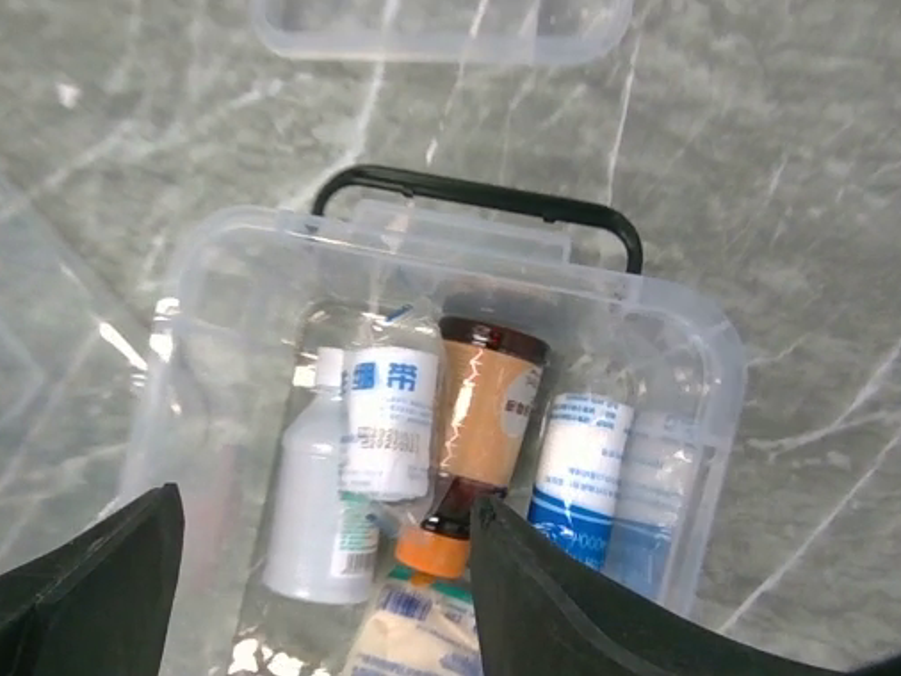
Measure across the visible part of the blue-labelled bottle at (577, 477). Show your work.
Actual size: about 3.1 cm
Edges: (536, 470), (618, 485)
Apparent size = sqrt((618 - 536)^2 + (485 - 470)^2) = 83 px
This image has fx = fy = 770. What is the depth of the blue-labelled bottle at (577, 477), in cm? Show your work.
Depth = focal length * actual size / apparent size = 770 * 3.1 / 83 = 28.8 cm
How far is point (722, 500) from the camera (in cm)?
31.4
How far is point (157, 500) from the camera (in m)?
0.135
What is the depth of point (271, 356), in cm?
35.2
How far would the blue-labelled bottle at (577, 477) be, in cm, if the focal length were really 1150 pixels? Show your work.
Depth = focal length * actual size / apparent size = 1150 * 3.1 / 83 = 43.0 cm
